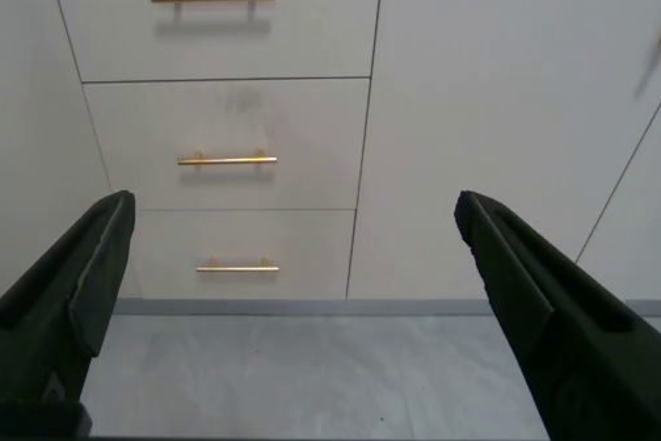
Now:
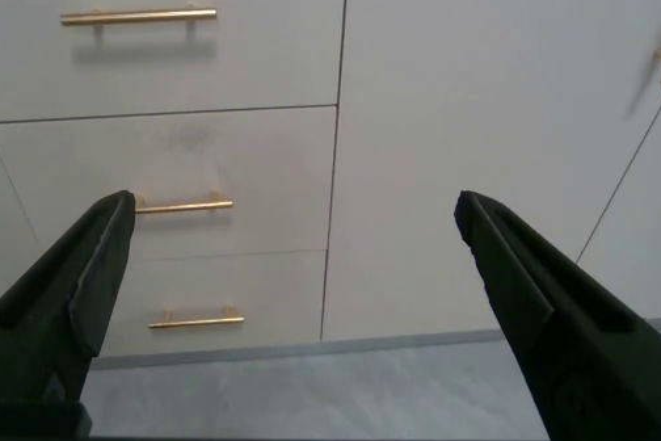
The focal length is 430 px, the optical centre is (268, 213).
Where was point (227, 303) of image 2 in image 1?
[265, 256]
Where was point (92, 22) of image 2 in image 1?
[174, 0]
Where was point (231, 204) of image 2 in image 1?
[275, 160]
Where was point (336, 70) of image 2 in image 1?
[370, 46]
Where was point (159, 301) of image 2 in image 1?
[206, 249]
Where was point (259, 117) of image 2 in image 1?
[303, 85]
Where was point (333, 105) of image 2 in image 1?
[367, 77]
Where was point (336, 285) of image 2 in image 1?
[362, 245]
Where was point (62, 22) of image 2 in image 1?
[151, 0]
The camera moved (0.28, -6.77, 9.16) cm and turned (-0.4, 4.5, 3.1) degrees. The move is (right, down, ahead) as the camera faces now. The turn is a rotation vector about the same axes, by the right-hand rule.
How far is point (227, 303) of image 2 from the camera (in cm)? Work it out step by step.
Same point in image 1: (265, 256)
Lens distortion: small
With the camera's turn undone = (265, 256) rotated by (0.4, -4.5, -3.1) degrees = (233, 254)
Shift in y = 254 - 303 = -49 px
Pixels from centre = 254 - 213 = 41 px
Depth = (focal length * move down - pixels from centre * move ahead) / shift = (430 * (-6.77) - 41 * 9.16) / (-49) = (-2911.1 - 375.56) / (-49) = -3286.66 / (-49) = 67.1 cm
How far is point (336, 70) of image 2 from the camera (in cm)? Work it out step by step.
Same point in image 1: (370, 46)
Lens distortion: small
With the camera's turn undone = (370, 46) rotated by (0.4, -4.5, -3.1) degrees = (326, 41)
Shift in y = 41 - 70 = -29 px
Pixels from centre = 41 - 213 = -172 px
Depth = (focal length * move down - pixels from centre * move ahead) / shift = (430 * (-6.77) - (-172) * 9.16) / (-29) = (-2911.1 - (-1575.52)) / (-29) = -1335.58 / (-29) = 46.1 cm
